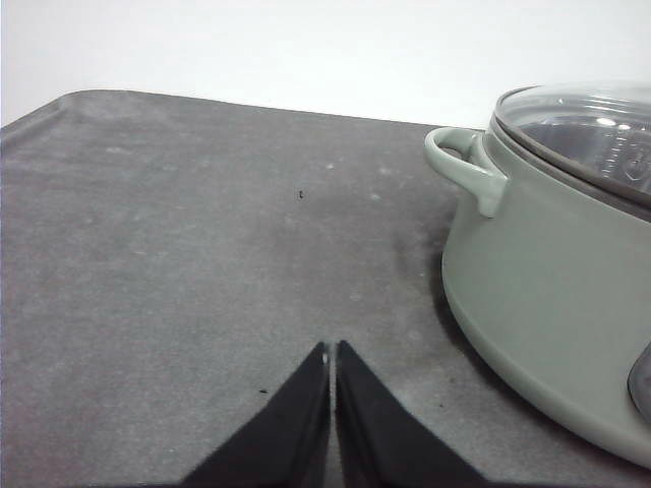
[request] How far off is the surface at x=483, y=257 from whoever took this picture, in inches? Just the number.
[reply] 10.2
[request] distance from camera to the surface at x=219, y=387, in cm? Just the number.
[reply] 25.8
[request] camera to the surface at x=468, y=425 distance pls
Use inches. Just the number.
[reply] 10.0
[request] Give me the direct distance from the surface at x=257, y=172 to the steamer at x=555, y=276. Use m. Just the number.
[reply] 0.361
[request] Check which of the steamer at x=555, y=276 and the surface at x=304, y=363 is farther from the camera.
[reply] steamer at x=555, y=276
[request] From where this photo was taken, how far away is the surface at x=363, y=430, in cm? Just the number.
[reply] 7.3
